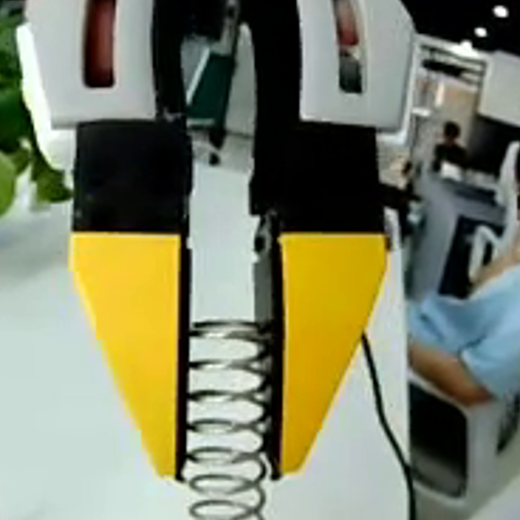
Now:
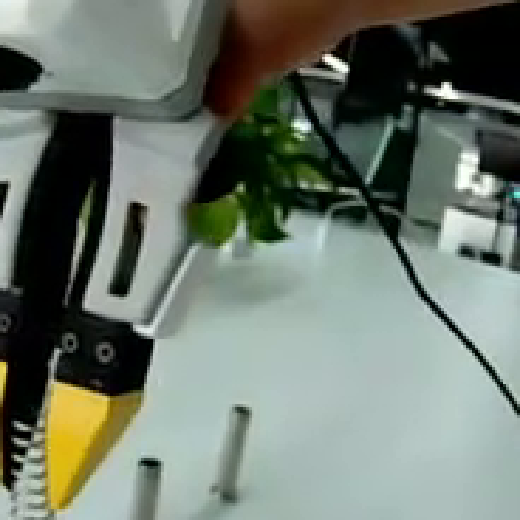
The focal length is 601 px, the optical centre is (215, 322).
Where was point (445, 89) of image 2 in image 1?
hidden
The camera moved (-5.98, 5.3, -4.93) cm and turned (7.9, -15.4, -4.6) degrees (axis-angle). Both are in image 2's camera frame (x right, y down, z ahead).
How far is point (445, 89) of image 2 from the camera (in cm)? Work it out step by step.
Same point in image 1: hidden, so can't triangulate
Depth by eye ≈ 581.4 cm
